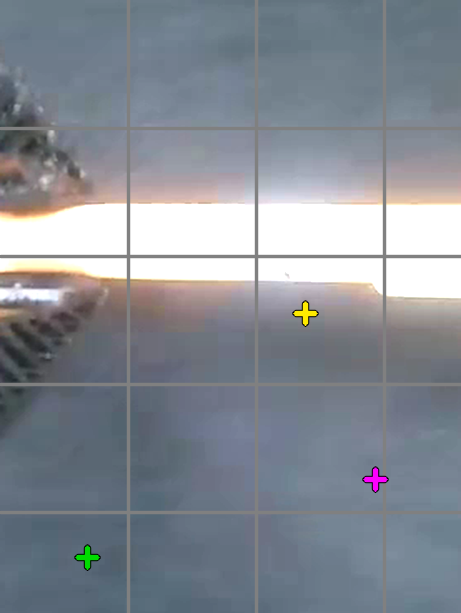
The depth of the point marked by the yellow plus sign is 147 millimeters.
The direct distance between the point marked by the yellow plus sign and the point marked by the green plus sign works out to 72 millimeters.
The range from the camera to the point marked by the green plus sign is 164 millimeters.
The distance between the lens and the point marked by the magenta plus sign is 149 millimeters.
